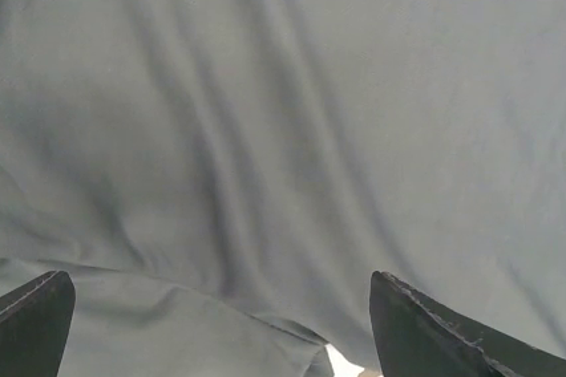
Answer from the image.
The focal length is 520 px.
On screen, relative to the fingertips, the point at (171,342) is lower.
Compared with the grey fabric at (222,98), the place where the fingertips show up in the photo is lower.
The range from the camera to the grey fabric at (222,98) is 231 mm.
